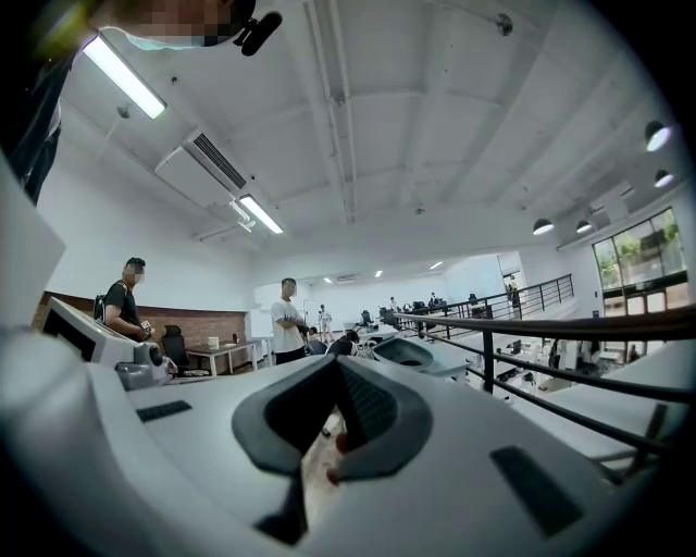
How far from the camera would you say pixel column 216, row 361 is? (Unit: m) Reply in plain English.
I'd estimate 2.61 meters.
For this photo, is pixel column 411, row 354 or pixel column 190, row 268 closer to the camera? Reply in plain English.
Pixel column 411, row 354 is in front.
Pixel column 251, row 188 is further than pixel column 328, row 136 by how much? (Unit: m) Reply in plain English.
I'd say 0.70 meters.
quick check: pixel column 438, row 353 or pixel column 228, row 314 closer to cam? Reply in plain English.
Pixel column 438, row 353.
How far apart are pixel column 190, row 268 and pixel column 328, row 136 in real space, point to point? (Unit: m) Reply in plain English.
It comes to 3.02 meters.
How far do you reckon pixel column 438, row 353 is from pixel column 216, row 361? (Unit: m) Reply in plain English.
Roughly 3.75 meters in a straight line.
